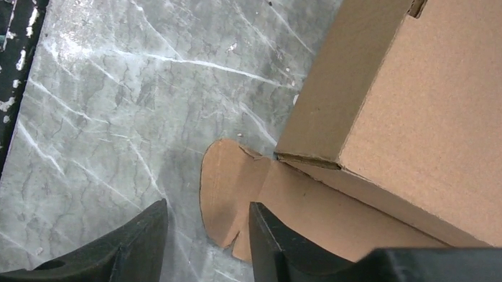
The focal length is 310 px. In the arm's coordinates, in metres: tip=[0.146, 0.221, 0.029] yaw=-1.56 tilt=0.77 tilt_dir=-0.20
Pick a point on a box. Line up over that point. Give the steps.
Box: pixel (401, 133)
Where the gripper would land: (202, 201)
Error right in the image ≈ 0.067 m
Error up in the image ≈ 0.037 m
Image right, in the arm's axes = (cos(yaw), sin(yaw)) = (cos(-1.56), sin(-1.56)) = (0.011, -1.000)
Image up, in the arm's axes = (-sin(yaw), cos(yaw)) = (1.000, 0.011)
Move = error right * image right + error up * image up = 0.067 * (0.011, -1.000) + 0.037 * (1.000, 0.011) = (0.038, -0.067) m
New position = tip + move = (0.146, 0.221) + (0.038, -0.067) = (0.184, 0.154) m
Distance to move = sqrt(0.038^2 + (-0.067)^2) = 0.077 m
Lined up to begin with (within 0.02 m)? 0.077 >= 0.02, so no
